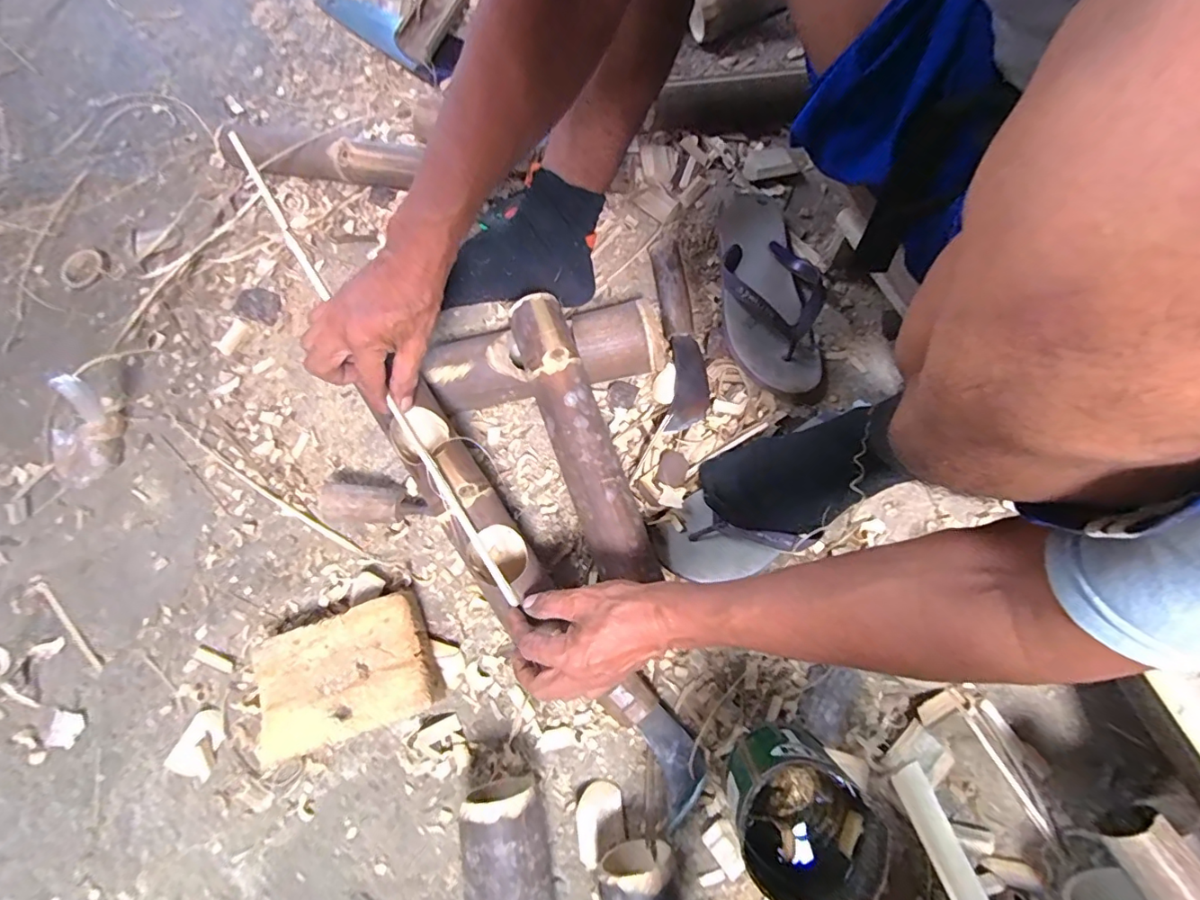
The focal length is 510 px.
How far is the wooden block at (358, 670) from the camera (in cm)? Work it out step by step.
Edge pixels: (254, 752), (443, 683)
Actual size across the view ≈ 19.7 cm
Size in the image = √((443 - 254)² + (752 - 683)²) = 201 px
Depth = focal length · actual size / size in the image = 510 · 19.7 / 201 = 50.0 cm
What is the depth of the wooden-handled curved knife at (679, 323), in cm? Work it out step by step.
Edge pixels: (669, 237), (684, 431)
Actual size across the view ≈ 22.7 cm
Size in the image = √((684 - 669)² + (431 - 237)²) = 195 px
Depth = focal length · actual size / size in the image = 510 · 22.7 / 195 = 59.4 cm
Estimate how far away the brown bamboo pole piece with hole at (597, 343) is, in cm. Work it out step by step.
Edge pixels: (427, 382), (660, 329)
Actual size across the view ≈ 27.3 cm
Size in the image = √((660 - 427)² + (382 - 329)²) = 239 px
Depth = focal length · actual size / size in the image = 510 · 27.3 / 239 = 58.3 cm
